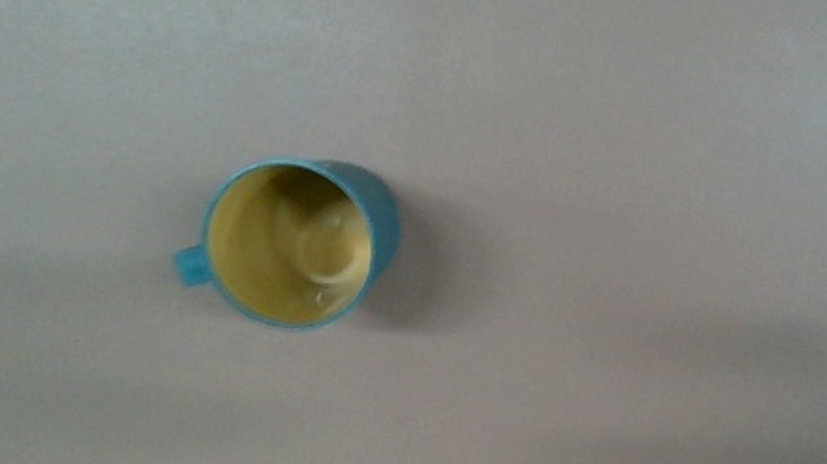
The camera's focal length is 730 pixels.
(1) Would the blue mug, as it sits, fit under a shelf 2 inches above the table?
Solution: No.
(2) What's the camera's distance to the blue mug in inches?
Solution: 17.5 inches.
